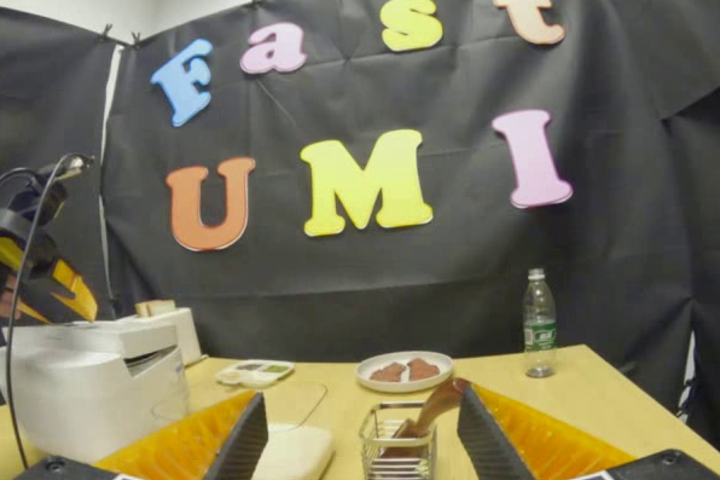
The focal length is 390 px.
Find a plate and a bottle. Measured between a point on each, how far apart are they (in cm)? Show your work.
Plate: pixel (383, 360), depth: about 86.0 cm
Bottle: pixel (539, 298), depth: about 65.8 cm
Difference across the image: about 33.8 cm
Depth difference = 86.0 - 65.8 = 20.2 cm
Straight-line distance = sqrt(difference across the image^2 + depth difference^2) = sqrt(33.8^2 + 20.2^2) = 39.4 cm
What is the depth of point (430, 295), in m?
0.989
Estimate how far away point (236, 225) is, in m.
1.119
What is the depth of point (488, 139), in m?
0.990
